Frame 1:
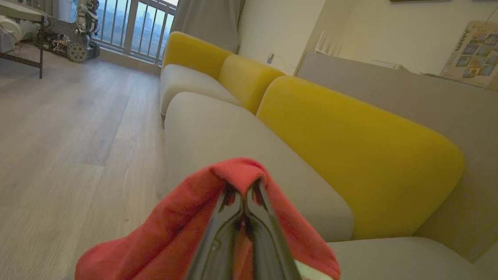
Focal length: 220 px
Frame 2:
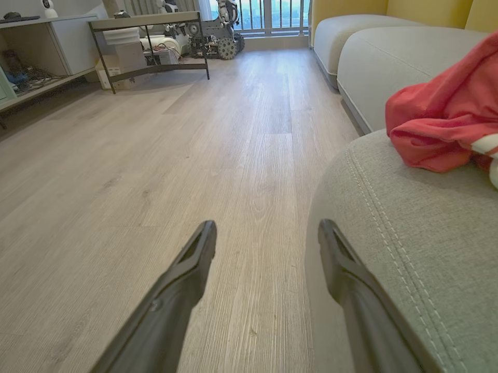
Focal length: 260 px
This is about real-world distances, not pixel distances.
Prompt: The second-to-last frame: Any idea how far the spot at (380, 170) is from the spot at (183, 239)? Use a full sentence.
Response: In the real scene, the spot at (380, 170) and the spot at (183, 239) are separated by 0.792 m, point to point.

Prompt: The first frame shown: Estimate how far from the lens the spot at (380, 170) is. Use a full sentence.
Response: Measured from the camera, the spot at (380, 170) is 0.738 m away.

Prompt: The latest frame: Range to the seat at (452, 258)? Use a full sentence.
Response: The camera depth at the seat at (452, 258) is 0.148 m.

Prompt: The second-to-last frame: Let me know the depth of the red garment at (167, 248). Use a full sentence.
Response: Along the camera's viewing axis, the red garment at (167, 248) is 0.104 m out.

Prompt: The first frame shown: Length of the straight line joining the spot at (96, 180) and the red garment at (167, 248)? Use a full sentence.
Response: Between the spot at (96, 180) and the red garment at (167, 248), the distance is 0.995 m.

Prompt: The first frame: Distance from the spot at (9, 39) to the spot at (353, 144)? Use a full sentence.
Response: The distance separating the spot at (353, 144) and the spot at (9, 39) is roughly 2.954 m.

